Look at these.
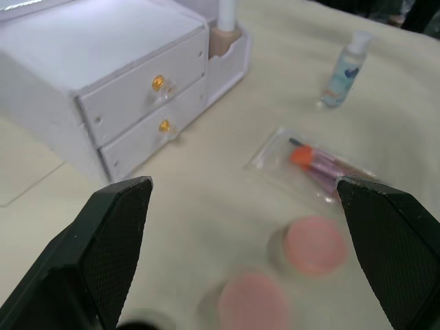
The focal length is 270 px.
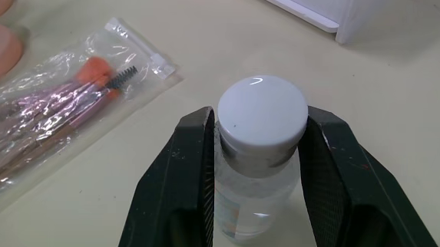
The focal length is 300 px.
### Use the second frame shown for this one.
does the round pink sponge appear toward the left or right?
left

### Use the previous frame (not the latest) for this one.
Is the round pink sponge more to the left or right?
right

